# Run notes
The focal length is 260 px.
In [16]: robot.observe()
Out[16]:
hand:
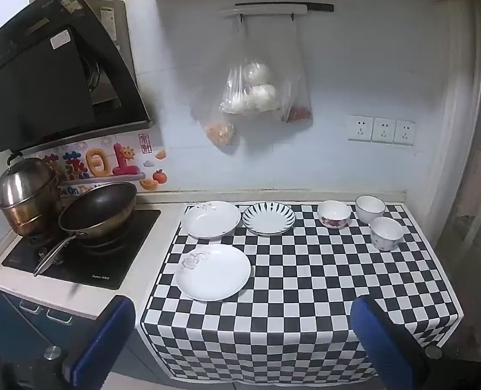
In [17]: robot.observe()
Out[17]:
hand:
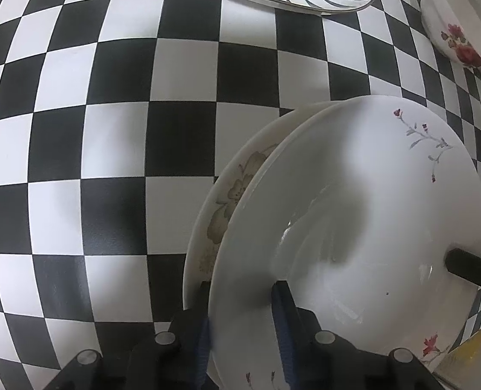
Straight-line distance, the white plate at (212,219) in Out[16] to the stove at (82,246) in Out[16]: 489 millimeters.
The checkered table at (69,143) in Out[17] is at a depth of 146 millimeters.
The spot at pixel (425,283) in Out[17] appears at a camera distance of 159 millimeters.
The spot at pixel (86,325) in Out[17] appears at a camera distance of 147 millimeters.
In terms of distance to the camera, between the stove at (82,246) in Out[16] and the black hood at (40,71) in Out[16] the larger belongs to the stove.
